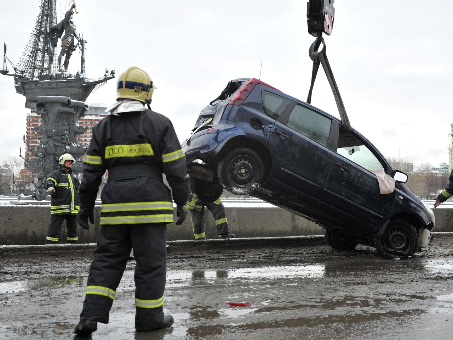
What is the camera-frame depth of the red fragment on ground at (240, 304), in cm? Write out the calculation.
Edge pixels: (227, 304), (250, 304)
True span across the line of sight ≈ 19.9 cm
Span in pixels = 250 - 227 = 23 px
Focal length ≈ 450 px
Distance from the camera = focal length * true span / span in pixels = 450 * 19.9 / 23 = 389.3 cm
